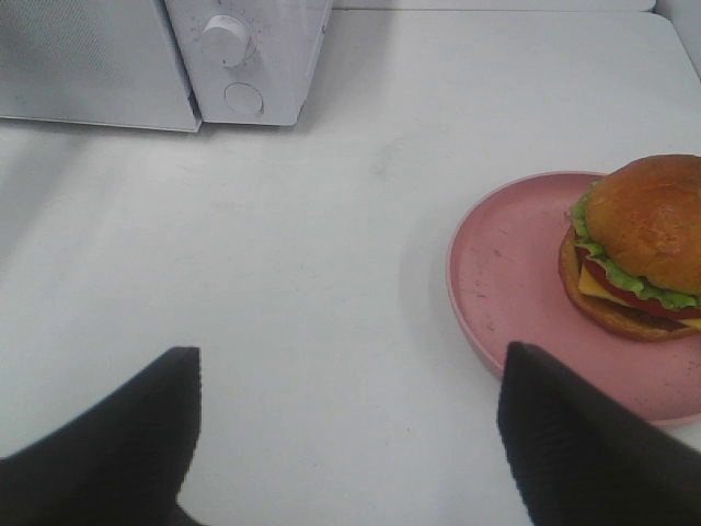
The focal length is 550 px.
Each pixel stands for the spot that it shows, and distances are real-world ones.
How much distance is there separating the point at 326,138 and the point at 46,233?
25.9cm

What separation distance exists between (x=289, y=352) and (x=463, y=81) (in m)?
0.344

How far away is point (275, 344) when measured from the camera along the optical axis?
15.45 inches

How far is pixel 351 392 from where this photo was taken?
1.202 feet

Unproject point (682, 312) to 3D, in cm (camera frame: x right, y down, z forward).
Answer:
(20.0, 4.3, 33.2)

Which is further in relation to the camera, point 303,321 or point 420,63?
point 420,63

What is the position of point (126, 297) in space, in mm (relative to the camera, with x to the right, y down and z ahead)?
(-173, 44, 425)

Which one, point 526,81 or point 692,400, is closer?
point 692,400

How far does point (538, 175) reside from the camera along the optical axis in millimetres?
450

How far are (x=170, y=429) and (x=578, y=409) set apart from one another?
0.070 m

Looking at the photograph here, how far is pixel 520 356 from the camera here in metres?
0.109

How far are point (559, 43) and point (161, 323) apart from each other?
0.502 metres

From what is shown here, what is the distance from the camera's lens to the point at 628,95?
1.789ft

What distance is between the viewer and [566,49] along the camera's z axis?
1.960 feet

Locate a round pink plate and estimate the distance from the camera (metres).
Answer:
(515, 274), 0.416 metres

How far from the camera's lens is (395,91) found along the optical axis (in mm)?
564

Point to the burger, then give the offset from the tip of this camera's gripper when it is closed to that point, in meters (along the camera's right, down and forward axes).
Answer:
(646,236), offset (0.176, -0.034, 0.207)

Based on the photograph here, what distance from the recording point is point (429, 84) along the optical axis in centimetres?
56.8
